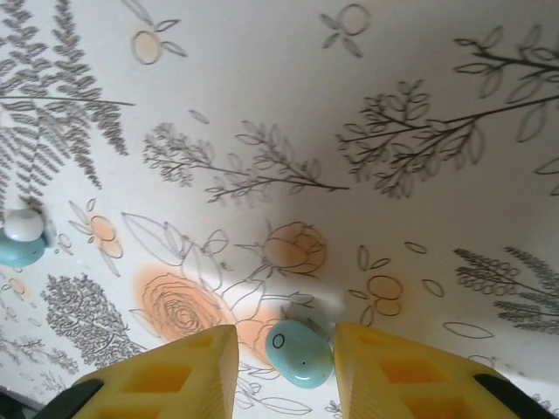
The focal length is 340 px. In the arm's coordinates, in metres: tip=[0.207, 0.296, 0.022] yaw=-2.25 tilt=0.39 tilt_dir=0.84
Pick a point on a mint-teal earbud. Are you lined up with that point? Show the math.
Mint-teal earbud: pixel (300, 352)
Going straight down, the gripper lands at: (301, 310)
Gap right in the image ~ 0.003 m
Gap up in the image ~ -0.008 m
Image right, in the arm's axes = (cos(yaw), sin(yaw)) = (cos(-2.25), sin(-2.25)) = (-0.628, -0.778)
Image up, in the arm's axes = (-sin(yaw), cos(yaw)) = (0.778, -0.628)
Move = gap right * image right + gap up * image up = 0.003 * (-0.628, -0.778) + (-0.008) * (0.778, -0.628) = (-0.008, 0.003) m
New position = tip + move = (0.207, 0.296) + (-0.008, 0.003) = (0.199, 0.299) m
Distance to move = sqrt((-0.008)**2 + 0.003**2) = 0.009 m
Lined up (within 0.02 m)? 0.009 < 0.02, so yes
